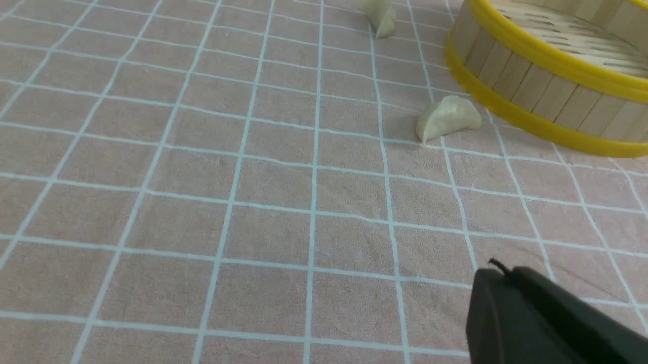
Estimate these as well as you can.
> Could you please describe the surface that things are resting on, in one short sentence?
It is a brownish-grey surface with a grid of pale blue lines.
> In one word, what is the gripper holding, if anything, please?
Nothing
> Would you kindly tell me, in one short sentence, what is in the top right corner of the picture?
It is a round, wooden-looking basket with yellow rims, resembling a bamboo steamer.
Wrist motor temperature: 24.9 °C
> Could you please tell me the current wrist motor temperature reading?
24.9 °C
> I'd like the distance from the camera to the surface at 79,231.
23.2 cm
